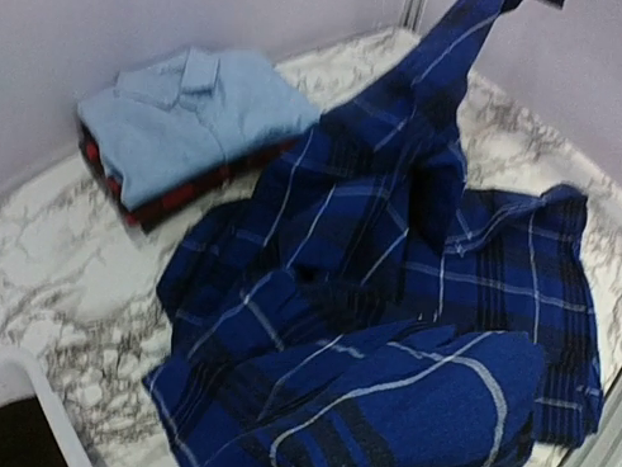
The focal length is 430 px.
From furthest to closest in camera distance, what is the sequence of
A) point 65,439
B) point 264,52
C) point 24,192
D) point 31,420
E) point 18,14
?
point 264,52 → point 24,192 → point 18,14 → point 31,420 → point 65,439

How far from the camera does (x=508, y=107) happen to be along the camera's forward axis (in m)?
0.71

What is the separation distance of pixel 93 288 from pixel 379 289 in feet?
1.04

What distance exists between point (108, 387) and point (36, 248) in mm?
218

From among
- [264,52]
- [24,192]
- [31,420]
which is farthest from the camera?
[264,52]

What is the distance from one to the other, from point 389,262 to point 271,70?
0.33 m

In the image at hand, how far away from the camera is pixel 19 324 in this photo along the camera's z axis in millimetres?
403

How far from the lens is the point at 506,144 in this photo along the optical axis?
64.0 centimetres

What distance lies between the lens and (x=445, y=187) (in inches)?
18.17

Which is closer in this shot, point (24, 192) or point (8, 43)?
point (8, 43)

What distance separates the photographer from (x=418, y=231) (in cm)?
49.9

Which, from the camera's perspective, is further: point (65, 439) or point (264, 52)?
point (264, 52)

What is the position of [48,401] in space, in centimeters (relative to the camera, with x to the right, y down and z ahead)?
(-20.1, 12.4, 26.5)

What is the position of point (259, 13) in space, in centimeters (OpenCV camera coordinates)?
(-8.3, -36.2, 63.8)

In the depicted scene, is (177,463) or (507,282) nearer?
(177,463)

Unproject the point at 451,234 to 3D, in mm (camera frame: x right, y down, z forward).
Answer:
(170, -1, 500)

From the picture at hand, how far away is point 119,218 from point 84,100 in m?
0.18

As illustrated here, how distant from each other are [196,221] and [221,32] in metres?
0.33

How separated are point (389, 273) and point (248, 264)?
148 mm

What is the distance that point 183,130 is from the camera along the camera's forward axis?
1.566 ft

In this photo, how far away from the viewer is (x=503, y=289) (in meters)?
0.47

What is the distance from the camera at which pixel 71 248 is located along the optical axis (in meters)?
0.47

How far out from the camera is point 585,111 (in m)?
0.65
